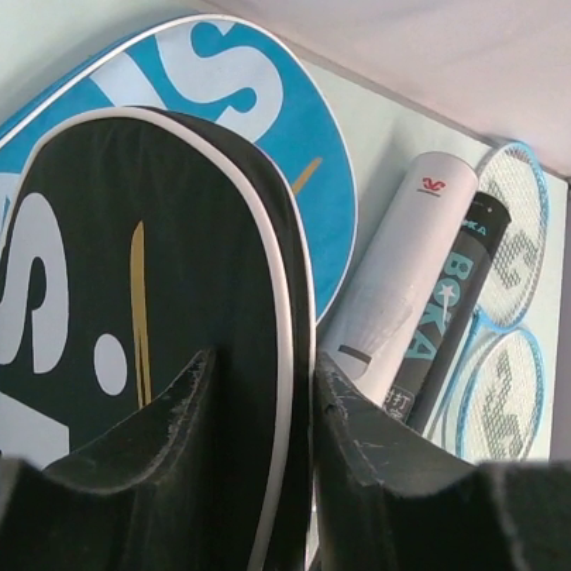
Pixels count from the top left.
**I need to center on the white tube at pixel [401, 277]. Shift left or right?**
right

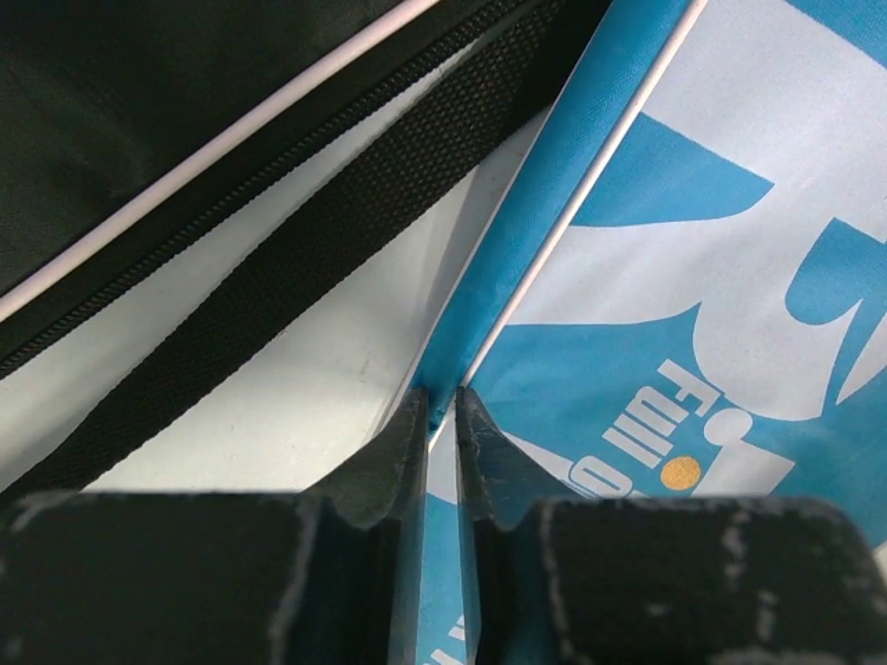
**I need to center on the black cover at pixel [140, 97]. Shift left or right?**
left

